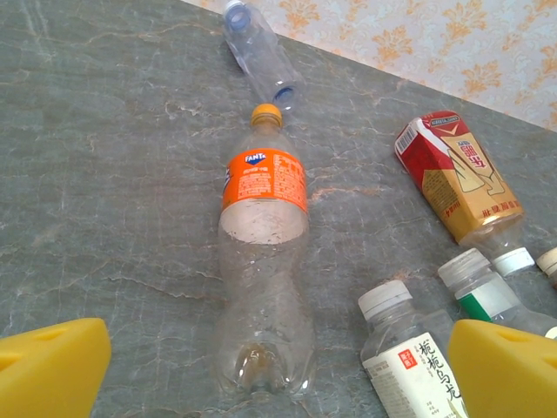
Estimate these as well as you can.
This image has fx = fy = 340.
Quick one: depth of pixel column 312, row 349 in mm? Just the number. 206
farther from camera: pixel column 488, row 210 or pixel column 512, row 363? pixel column 488, row 210
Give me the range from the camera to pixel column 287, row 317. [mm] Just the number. 210
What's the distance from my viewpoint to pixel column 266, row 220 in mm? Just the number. 241
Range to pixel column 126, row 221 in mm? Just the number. 288
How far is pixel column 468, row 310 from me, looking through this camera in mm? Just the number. 288
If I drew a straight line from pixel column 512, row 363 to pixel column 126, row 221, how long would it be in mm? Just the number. 279
